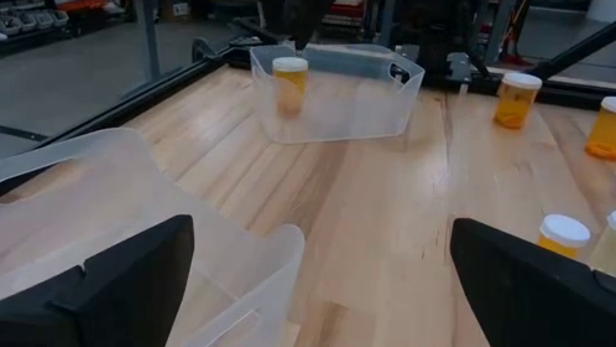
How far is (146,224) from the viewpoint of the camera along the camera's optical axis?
323 millimetres

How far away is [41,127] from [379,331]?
2.654 m

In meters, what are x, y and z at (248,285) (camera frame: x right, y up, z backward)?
(-0.041, -0.076, -0.272)

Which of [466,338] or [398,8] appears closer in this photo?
[466,338]

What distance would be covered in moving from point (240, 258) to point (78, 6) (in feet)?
15.461

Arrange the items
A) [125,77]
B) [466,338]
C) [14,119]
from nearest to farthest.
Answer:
[466,338], [14,119], [125,77]

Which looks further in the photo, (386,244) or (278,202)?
(278,202)

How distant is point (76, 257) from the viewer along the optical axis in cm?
29.0

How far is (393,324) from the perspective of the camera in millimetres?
260

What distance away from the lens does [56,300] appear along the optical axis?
0.198 ft

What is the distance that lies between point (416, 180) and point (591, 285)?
35.4cm

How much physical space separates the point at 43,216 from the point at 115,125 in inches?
7.82

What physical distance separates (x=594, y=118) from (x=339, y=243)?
1.673ft

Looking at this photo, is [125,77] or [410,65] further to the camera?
[125,77]

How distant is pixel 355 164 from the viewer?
43.7 cm

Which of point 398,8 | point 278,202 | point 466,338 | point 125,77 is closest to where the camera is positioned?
point 466,338

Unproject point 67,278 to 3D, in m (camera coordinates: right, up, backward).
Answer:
(-0.042, -0.018, -0.068)

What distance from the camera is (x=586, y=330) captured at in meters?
0.067

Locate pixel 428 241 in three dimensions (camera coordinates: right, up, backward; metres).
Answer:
(0.100, -0.056, -0.335)

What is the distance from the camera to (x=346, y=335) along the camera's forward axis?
24.9 centimetres

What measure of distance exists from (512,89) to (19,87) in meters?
3.323

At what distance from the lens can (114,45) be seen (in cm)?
384.1

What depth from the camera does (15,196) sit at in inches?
13.29
